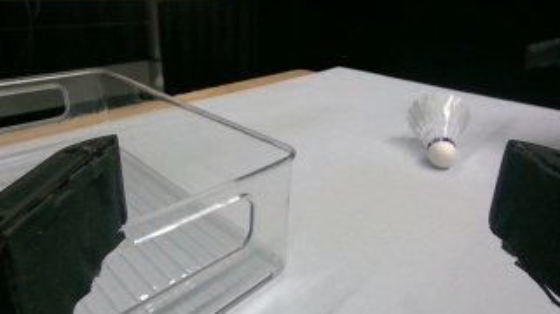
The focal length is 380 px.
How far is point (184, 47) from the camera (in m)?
2.482
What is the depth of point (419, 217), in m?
0.286
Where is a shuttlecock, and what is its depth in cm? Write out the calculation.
Position in the image: (437, 116)
Opposite edges: (407, 117), (458, 135)
Size in pixels = √((458 - 407)² + (135 - 117)²) = 54 px
Real size ≈ 5.6 cm
Distance from the camera = focal length · real size / size in pixels = 380 · 5.6 / 54 = 39.4 cm
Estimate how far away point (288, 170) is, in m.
0.194
